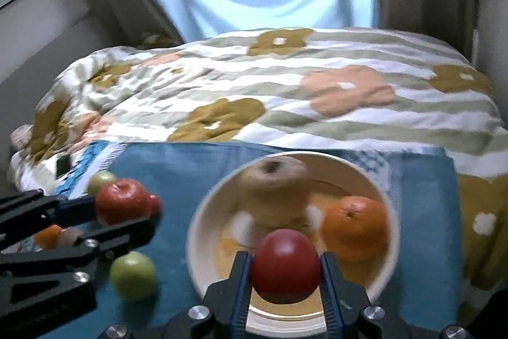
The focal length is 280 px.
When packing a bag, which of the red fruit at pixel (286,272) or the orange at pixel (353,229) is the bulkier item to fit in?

the orange

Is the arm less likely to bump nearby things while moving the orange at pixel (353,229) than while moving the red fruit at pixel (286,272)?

no

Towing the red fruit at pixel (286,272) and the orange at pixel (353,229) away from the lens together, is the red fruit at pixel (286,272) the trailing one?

yes

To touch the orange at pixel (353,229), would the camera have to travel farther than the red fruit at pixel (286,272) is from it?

yes

